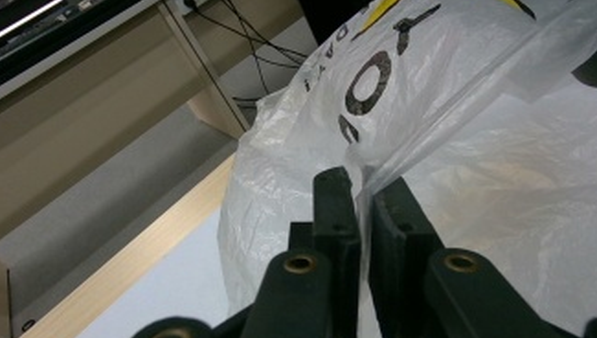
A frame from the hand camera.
Q: In this picture, how far from the camera is pixel (395,78) in inches?
A: 6.0 in.
Q: How far from pixel (395,78) is pixel (125,129) in inches?
A: 59.4 in.
Q: I want the depth gap: how far behind pixel (553,184) is pixel (125,129) in inches?
A: 49.0 in.
Q: Pixel (421,320) or pixel (259,195): which one is farther away from the camera?
A: Pixel (259,195).
